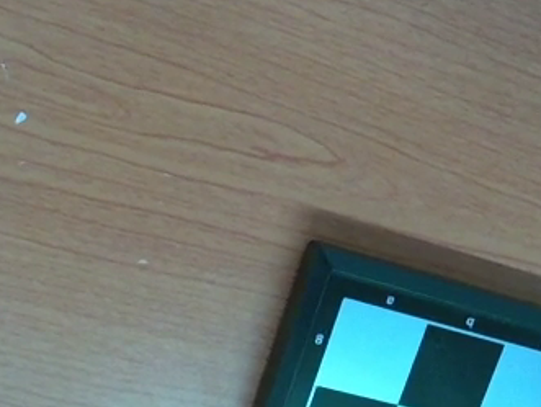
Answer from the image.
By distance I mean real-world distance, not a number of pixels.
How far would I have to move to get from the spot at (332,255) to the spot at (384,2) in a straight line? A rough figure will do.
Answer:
9 centimeters
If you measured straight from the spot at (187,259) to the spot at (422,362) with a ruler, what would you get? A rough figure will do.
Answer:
9 centimeters
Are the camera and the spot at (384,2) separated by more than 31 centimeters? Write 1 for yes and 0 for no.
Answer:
0
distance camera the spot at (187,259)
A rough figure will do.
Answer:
22 centimeters
